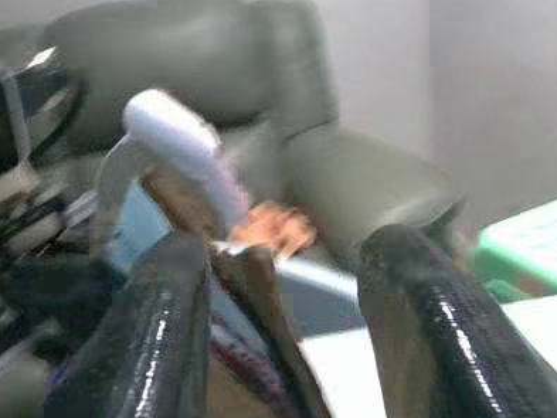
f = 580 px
For the surface at (540, 288) versus the surface at (72, 381), the deeper object is the surface at (540, 288).
For the surface at (51, 221) versus the surface at (543, 367), the deeper object is the surface at (51, 221).
Given the surface at (390, 265) and the surface at (484, 373), the farther one from the lens is the surface at (390, 265).
From the viewpoint of this photo, the surface at (199, 299) is 77 mm away.
